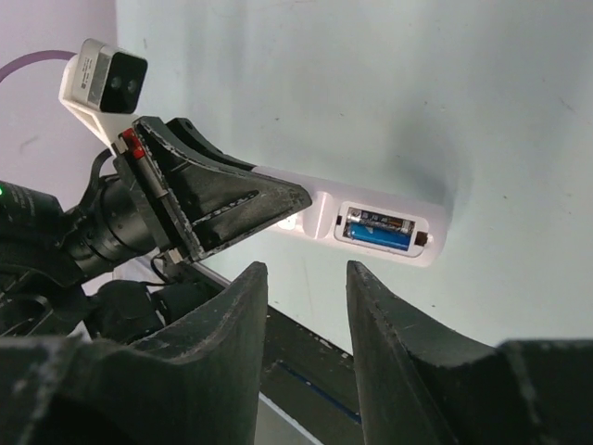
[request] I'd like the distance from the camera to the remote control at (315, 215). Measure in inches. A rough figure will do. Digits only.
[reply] 11
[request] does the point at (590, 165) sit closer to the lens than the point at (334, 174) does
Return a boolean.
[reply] true
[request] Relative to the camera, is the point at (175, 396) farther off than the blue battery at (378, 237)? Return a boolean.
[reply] false
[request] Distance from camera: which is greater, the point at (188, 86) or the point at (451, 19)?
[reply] point at (188, 86)
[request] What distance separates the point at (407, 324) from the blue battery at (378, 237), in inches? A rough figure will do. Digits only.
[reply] 7
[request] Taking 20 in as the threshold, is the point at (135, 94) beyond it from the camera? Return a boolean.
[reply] false
